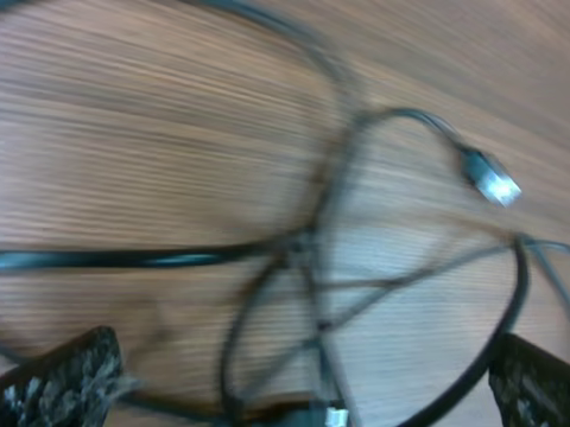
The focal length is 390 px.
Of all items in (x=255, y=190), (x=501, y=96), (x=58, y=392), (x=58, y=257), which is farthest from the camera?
(x=501, y=96)

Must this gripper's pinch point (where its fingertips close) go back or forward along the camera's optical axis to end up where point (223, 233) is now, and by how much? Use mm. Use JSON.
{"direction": "forward", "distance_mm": 43}

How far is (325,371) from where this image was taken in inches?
6.46

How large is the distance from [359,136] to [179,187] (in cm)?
7.8

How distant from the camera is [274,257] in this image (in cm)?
14.8

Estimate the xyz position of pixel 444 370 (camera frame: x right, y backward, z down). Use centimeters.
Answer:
(8.7, -20.2, 8.5)

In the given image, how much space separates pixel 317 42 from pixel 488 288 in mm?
166

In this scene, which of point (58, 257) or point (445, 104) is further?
point (445, 104)

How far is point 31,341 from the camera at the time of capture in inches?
4.46

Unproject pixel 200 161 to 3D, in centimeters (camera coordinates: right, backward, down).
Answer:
(-2.8, -13.2, -1.7)

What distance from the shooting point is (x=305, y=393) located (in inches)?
6.30

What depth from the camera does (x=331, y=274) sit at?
0.529 feet

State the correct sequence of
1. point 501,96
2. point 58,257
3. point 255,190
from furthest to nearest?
point 501,96
point 255,190
point 58,257

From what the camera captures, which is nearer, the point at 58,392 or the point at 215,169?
the point at 58,392

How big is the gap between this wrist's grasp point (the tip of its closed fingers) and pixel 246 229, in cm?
5.8

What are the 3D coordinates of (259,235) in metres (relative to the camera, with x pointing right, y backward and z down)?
(-0.009, -0.144, 0.008)

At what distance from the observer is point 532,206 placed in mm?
231

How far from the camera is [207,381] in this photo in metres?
0.14

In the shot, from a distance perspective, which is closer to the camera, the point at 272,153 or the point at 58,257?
the point at 58,257

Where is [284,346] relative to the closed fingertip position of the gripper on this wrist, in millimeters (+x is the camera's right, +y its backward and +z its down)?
(-5, -58, 19)

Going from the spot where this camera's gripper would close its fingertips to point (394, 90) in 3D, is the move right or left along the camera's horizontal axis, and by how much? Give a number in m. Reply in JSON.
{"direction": "right", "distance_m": 0.044}

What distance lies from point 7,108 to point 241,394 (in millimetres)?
119

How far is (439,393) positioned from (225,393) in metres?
0.12

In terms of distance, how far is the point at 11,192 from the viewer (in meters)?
0.11

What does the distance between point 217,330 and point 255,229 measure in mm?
39

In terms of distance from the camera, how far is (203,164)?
13.2cm

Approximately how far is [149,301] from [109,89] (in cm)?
6.7
